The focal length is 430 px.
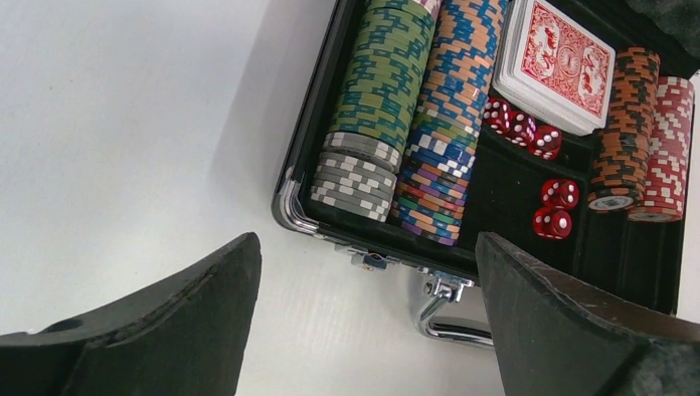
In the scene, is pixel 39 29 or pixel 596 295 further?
pixel 39 29

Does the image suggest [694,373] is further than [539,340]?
No

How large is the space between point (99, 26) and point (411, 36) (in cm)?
14.5

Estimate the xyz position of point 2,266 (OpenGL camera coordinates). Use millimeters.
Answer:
(-139, -28, -180)

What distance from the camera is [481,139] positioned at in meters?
0.263

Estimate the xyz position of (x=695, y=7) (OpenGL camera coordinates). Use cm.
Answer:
(24.5, 13.5, -28.8)

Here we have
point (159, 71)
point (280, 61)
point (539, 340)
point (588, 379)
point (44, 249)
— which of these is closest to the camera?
point (588, 379)

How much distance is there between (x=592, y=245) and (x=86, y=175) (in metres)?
0.311

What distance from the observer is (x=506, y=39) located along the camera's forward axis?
0.872 feet

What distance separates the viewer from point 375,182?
19.6 cm

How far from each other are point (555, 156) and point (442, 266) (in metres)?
0.123

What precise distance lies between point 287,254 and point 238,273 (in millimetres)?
99

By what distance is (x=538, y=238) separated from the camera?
0.932 ft

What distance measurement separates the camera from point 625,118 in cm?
28.4

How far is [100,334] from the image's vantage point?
0.070 m

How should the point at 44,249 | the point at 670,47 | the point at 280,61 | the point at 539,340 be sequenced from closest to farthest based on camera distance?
the point at 539,340 → the point at 44,249 → the point at 280,61 → the point at 670,47

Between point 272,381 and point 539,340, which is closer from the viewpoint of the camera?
point 539,340

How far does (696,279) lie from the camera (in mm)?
371

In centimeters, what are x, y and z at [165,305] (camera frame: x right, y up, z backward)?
(-3.7, -2.1, -8.8)

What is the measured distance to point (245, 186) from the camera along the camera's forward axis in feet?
0.723

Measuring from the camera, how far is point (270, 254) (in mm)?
222

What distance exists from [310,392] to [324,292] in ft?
0.166

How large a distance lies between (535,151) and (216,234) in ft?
0.657
